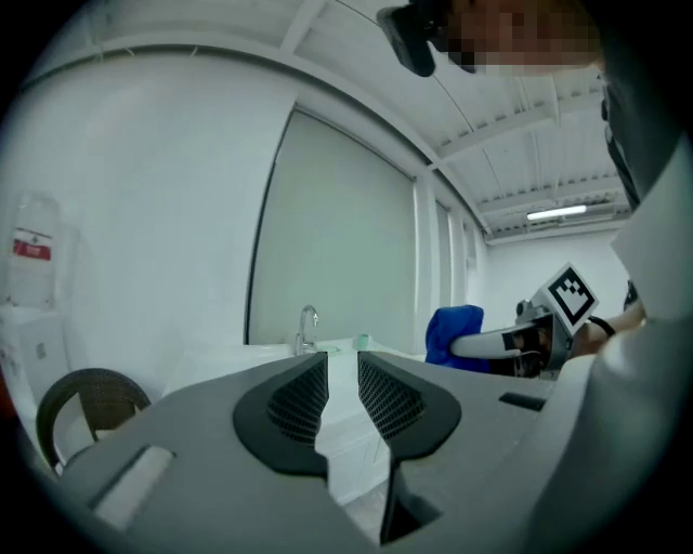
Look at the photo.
true distance pixel (498,276) to pixel (389,357): 376.8 cm
farther item, pixel (498,276) vs pixel (290,206): Pixel (498,276)
pixel (478,368) depth estimate: 15.3 cm
more remote of pixel (496,276) and pixel (389,357): Pixel (496,276)
deeper object, pixel (199,247) vs pixel (377,180): Pixel (377,180)
est. distance pixel (199,247) to pixel (290,206): 54.3 cm
